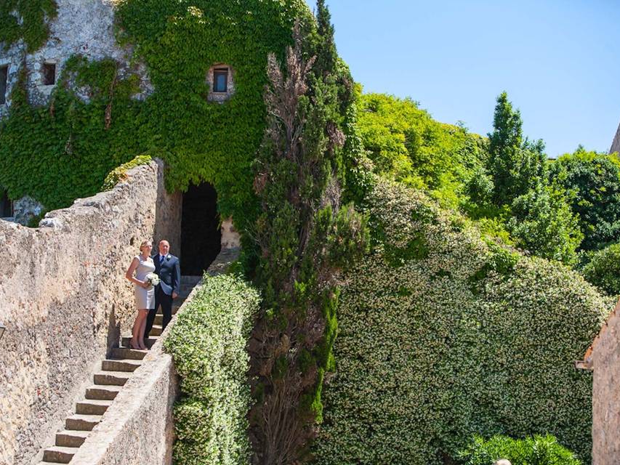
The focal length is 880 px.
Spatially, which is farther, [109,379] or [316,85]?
[316,85]

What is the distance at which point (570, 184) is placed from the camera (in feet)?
90.0

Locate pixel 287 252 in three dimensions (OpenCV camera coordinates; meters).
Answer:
(-0.41, 0.36, 15.86)

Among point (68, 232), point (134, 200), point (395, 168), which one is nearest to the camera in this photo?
point (68, 232)

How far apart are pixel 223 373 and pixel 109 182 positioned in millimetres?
4141

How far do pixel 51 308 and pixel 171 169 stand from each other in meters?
5.97

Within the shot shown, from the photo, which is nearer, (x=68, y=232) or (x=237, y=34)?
(x=68, y=232)

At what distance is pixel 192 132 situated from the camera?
17433 millimetres

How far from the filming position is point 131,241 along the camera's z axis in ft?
50.4

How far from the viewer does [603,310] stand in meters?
16.8

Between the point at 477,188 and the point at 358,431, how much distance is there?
8772mm

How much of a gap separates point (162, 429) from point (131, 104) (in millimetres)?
7763

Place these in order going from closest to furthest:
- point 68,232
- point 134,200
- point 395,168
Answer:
1. point 68,232
2. point 134,200
3. point 395,168

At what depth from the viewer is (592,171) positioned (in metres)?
27.8

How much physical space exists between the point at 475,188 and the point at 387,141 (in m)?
4.84

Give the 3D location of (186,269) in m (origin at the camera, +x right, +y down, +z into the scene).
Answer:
(-3.04, 0.92, 21.51)

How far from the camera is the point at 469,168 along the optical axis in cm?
2446

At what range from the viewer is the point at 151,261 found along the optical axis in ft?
46.9

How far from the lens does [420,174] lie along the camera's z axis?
793 inches

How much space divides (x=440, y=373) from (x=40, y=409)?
802 centimetres

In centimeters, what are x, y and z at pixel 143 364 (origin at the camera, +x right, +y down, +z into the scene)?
(-236, 187, 1239)

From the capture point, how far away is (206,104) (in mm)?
17530

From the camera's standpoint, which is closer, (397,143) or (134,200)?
(134,200)
